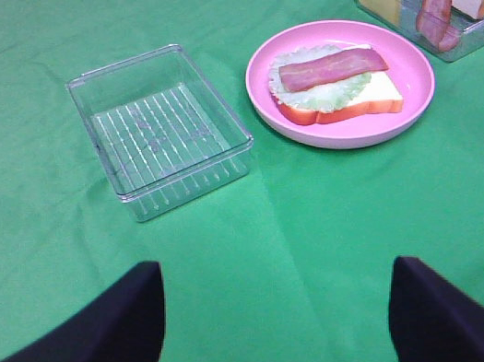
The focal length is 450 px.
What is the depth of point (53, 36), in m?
0.636
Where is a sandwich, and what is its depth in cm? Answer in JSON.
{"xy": [320, 85], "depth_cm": 50.8}
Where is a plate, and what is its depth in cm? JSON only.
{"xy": [410, 72], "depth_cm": 53.5}
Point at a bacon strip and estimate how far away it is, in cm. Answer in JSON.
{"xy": [338, 66], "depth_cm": 52.1}
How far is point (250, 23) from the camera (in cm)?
64.5
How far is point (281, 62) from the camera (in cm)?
54.2
